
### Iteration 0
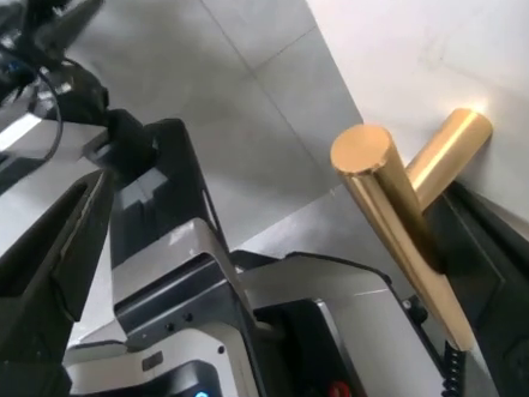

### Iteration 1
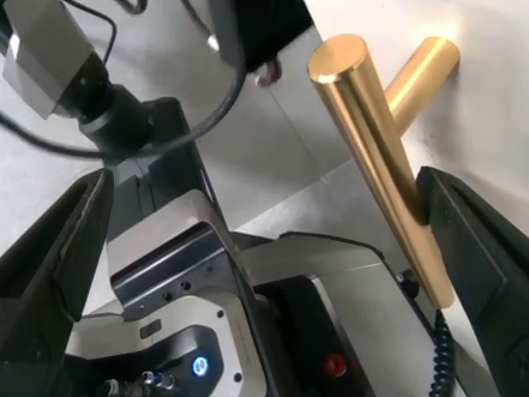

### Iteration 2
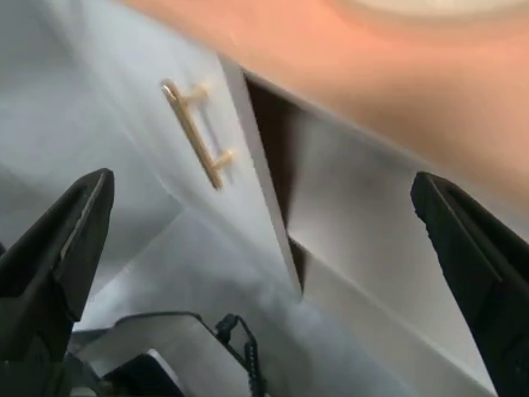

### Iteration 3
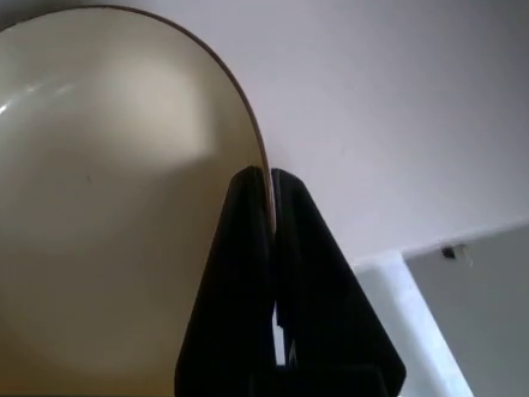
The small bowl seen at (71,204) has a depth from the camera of 15.7 centimeters.
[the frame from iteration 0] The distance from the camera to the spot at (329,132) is 81.8 centimeters.
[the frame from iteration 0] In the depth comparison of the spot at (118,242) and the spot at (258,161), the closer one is the spot at (118,242).
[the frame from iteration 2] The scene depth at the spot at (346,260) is 50.8 centimeters.
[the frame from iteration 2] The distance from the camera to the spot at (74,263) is 8.8 centimeters.
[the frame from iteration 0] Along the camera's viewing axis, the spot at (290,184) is 90.5 centimeters out.
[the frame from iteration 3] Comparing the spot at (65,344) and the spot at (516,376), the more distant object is the spot at (516,376).
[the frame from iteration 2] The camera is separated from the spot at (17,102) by 61.6 centimeters.
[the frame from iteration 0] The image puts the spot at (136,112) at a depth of 66.4 centimeters.
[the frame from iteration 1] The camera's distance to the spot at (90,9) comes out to 54.9 centimeters.
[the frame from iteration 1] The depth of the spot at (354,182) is 91.4 centimeters.
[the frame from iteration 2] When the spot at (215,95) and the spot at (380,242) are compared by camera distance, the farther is the spot at (380,242).
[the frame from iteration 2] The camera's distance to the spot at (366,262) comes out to 50.0 centimeters.
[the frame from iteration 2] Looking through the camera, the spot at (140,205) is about 96.7 centimeters away.
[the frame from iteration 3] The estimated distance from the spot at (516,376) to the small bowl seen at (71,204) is 39.2 centimeters.
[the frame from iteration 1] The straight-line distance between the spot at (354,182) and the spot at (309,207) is 12.0 centimeters.
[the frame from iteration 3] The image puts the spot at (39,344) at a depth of 14.8 centimeters.
